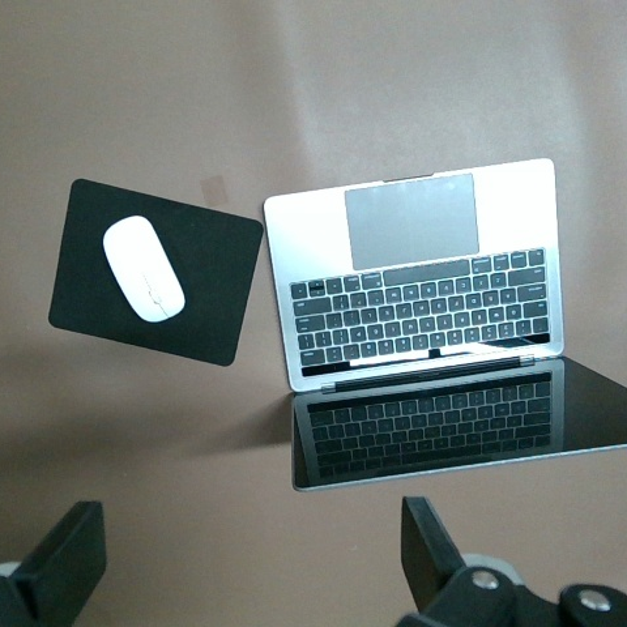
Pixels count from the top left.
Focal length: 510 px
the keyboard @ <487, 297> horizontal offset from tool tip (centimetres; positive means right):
22.3
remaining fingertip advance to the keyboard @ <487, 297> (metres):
0.381
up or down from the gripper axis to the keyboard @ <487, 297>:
up
